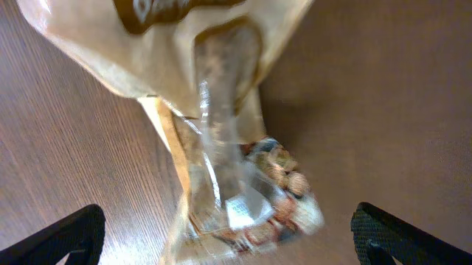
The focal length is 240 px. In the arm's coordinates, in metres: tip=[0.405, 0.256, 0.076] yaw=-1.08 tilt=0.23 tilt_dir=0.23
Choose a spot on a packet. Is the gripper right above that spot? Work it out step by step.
Packet: pixel (222, 148)
Going straight down, the gripper lands at: (230, 168)
Error right in the picture ≈ -0.005 m
Error up in the picture ≈ 0.013 m
Picture right, in the arm's axes = (cos(yaw), sin(yaw)) = (cos(-1.08), sin(-1.08)) = (0.471, -0.882)
Picture up, in the arm's axes = (-sin(yaw), cos(yaw)) = (0.882, 0.471)
Move = error right · picture right + error up · picture up = -0.005 · (0.471, -0.882) + 0.013 · (0.882, 0.471) = (0.009, 0.011) m
Goal = tip + move = (0.405, 0.256) + (0.009, 0.011) = (0.414, 0.267) m
Distance to move = √(0.009² + 0.011²) = 0.014 m
Lined up (within 0.02 m)? 0.014 < 0.02, so yes
